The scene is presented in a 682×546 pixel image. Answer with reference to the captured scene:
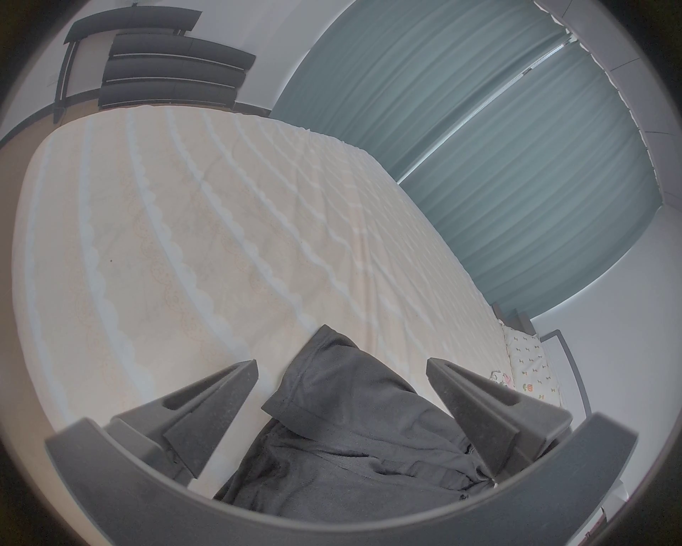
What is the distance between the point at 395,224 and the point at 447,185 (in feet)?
3.433

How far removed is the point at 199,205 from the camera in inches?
7.11

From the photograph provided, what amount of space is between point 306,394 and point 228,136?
0.445m

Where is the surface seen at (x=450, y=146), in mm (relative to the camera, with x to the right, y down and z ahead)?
(815, -937, 1065)

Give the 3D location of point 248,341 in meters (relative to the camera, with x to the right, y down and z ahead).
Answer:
(-0.082, 0.061, 0.149)

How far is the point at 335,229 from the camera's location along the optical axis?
0.329 metres

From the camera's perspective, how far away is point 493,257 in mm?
1268

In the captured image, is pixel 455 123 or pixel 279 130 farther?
pixel 455 123

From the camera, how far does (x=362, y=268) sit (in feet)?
1.039

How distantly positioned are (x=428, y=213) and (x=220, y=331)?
1.577 m

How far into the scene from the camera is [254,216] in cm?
22.8

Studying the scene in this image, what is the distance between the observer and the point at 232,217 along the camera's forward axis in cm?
20.5

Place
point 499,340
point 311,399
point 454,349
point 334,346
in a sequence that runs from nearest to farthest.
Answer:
1. point 311,399
2. point 334,346
3. point 454,349
4. point 499,340

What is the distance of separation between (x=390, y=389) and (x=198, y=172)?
15.08 inches

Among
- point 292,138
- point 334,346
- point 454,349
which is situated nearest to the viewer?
point 334,346

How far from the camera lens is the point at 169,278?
12.8 cm

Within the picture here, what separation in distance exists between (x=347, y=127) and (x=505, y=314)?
226.3 centimetres

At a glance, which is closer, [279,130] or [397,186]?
[279,130]

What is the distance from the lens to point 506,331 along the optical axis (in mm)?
1058

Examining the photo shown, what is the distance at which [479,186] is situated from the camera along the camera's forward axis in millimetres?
1100

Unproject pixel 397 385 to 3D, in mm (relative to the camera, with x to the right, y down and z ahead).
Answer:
(73, 143, 208)

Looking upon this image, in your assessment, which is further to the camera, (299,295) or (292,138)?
(292,138)
